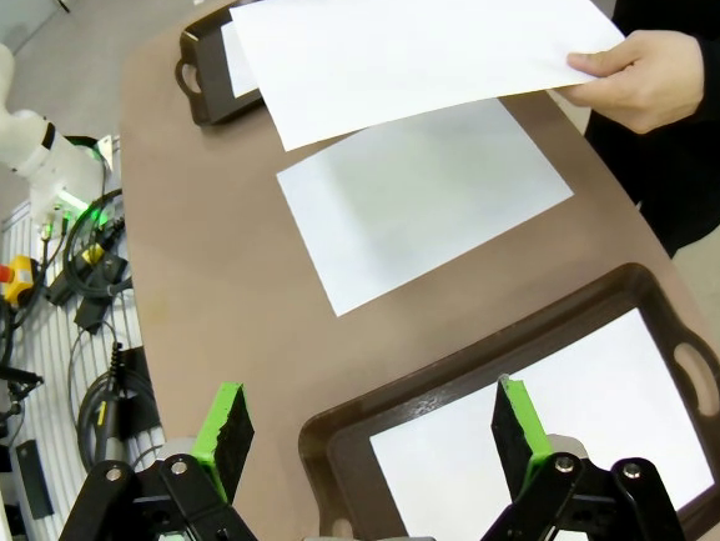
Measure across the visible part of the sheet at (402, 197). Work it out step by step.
Physical span ≈ 29.4 cm
Edge pixels: (306, 245), (526, 136)
Apparent span = √((526 − 306)² + (245 − 136)²) = 246 px
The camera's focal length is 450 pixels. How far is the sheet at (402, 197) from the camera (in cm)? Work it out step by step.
Distance from the camera = focal length × physical span ÷ apparent span = 450 × 29.4 ÷ 246 = 53.8 cm
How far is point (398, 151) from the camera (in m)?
0.53
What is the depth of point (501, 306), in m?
0.44
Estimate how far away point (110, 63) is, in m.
2.29
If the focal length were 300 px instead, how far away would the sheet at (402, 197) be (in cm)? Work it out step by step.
Distance from the camera = focal length × physical span ÷ apparent span = 300 × 29.4 ÷ 246 = 35.9 cm
